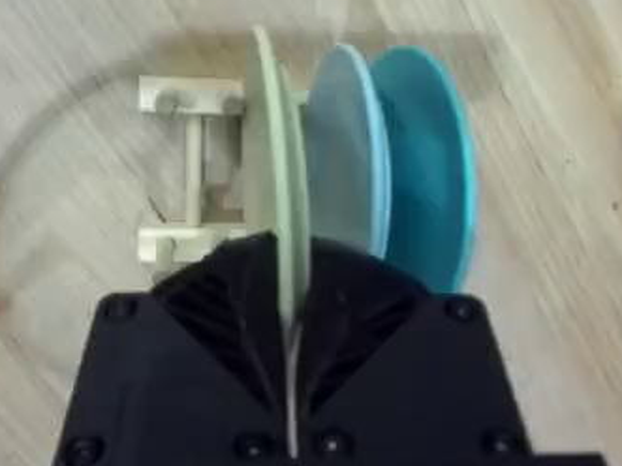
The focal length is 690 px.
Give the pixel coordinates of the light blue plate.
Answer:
[337, 143]

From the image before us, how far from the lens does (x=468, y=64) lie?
331 millimetres

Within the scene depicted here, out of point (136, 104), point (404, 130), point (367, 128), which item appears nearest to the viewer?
point (367, 128)

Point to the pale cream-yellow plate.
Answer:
(267, 143)

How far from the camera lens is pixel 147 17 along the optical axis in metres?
0.299

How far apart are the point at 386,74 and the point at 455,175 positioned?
6.4 centimetres

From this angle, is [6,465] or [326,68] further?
[6,465]

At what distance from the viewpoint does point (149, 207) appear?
319 mm

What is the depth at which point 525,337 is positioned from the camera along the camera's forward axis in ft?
1.213

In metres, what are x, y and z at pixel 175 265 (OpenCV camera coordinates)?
(-0.064, 0.015, 0.322)

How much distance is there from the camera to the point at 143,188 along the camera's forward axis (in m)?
0.316

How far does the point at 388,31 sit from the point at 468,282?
13.3cm

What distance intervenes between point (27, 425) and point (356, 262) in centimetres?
23.8

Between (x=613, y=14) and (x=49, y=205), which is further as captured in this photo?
(x=613, y=14)

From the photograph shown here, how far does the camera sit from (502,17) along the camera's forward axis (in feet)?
1.077

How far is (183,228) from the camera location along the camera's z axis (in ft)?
1.019

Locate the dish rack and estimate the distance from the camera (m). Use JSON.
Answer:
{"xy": [190, 179], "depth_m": 0.310}

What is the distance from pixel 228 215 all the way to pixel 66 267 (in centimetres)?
7.9

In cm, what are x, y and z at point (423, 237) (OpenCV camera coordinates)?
(4.0, 0.2, 24.6)

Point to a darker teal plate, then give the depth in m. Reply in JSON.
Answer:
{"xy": [431, 162], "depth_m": 0.240}

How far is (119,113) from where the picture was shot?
30.7 centimetres
